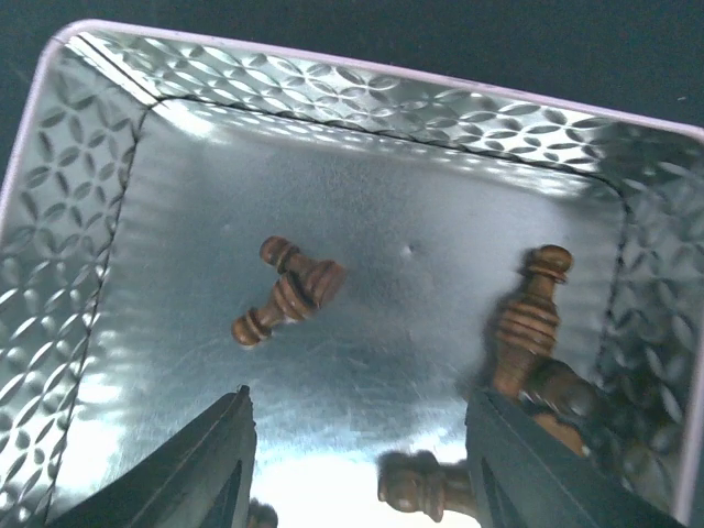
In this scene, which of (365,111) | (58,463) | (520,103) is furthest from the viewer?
(58,463)

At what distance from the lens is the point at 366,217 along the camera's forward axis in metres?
0.147

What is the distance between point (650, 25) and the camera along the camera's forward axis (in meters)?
0.146

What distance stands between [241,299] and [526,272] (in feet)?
0.317

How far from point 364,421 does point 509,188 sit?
0.092m

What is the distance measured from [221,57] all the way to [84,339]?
0.106m

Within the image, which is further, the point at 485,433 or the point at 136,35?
the point at 136,35

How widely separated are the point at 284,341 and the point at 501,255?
78 mm

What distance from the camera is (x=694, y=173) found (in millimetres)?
101

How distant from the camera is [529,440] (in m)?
0.067

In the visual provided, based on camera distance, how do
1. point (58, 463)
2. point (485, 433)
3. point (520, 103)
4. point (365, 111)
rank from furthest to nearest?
1. point (58, 463)
2. point (365, 111)
3. point (520, 103)
4. point (485, 433)

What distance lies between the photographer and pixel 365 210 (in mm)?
147

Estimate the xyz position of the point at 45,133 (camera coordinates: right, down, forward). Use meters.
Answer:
(-0.080, -0.035, 0.113)

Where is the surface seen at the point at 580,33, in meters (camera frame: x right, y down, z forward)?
(0.081, -0.080, 0.147)

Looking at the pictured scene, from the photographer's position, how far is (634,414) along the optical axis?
0.374 feet

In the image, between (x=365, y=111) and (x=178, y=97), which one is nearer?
(x=365, y=111)

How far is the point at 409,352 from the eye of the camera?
5.65 inches

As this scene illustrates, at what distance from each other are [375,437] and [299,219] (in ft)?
0.256

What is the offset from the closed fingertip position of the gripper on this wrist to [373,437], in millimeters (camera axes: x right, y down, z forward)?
(6, 24, 48)

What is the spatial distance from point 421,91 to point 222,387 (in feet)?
0.372

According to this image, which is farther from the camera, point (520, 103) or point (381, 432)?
point (381, 432)

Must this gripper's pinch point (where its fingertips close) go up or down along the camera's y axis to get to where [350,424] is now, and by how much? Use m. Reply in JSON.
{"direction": "down", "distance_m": 0.020}

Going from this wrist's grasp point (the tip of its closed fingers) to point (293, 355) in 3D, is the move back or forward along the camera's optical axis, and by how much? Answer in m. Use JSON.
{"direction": "forward", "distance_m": 0.051}

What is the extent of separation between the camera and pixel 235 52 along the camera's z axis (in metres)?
0.108

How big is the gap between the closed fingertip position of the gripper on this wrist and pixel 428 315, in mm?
57

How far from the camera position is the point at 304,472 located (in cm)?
14.5

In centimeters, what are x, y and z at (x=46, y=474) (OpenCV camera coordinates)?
(-10.2, 7.1, 14.4)
